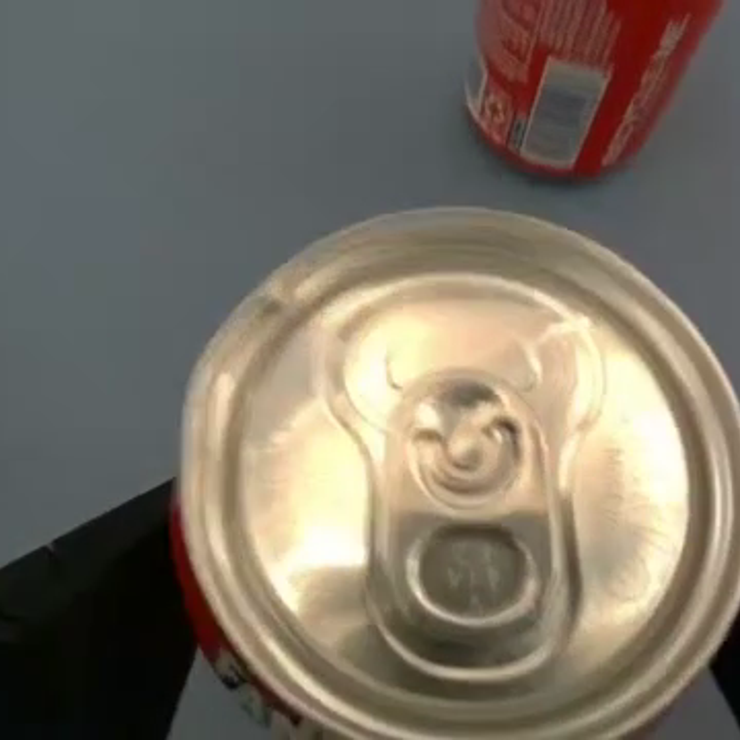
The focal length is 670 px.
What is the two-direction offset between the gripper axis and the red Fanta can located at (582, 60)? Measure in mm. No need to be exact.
right by 45 millimetres; up by 74 millimetres
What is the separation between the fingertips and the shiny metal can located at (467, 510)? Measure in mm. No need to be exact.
39 millimetres
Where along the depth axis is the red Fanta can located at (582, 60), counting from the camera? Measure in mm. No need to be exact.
179 millimetres
